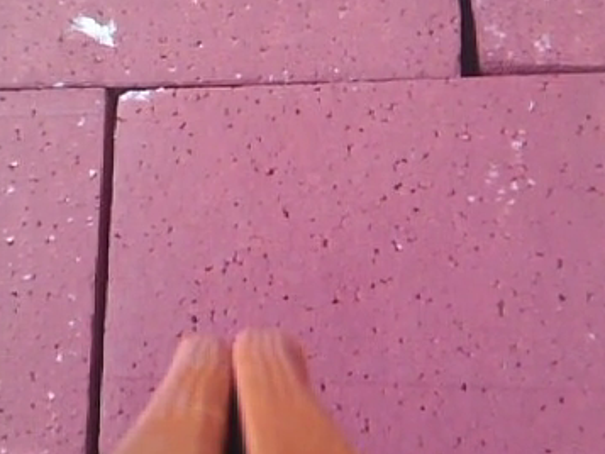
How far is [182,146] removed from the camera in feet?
0.859

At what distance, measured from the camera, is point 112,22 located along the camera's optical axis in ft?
0.891

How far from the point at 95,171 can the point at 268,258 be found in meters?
0.063

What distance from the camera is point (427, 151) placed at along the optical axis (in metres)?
0.253

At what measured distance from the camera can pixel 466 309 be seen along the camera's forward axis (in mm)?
246

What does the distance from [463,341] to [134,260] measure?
0.101 meters

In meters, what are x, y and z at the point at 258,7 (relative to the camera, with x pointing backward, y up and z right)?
(-0.267, 0.071, -0.014)

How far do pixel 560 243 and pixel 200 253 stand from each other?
0.105 metres

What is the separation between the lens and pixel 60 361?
25.6 centimetres

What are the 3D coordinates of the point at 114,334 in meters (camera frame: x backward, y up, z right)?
(-0.255, -0.033, -0.058)

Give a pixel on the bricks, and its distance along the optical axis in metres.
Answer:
(446, 260), 0.248 metres

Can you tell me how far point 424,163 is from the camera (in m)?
0.253

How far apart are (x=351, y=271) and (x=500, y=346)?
0.151ft

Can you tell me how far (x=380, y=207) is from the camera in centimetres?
25.2

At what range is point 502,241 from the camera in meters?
0.247
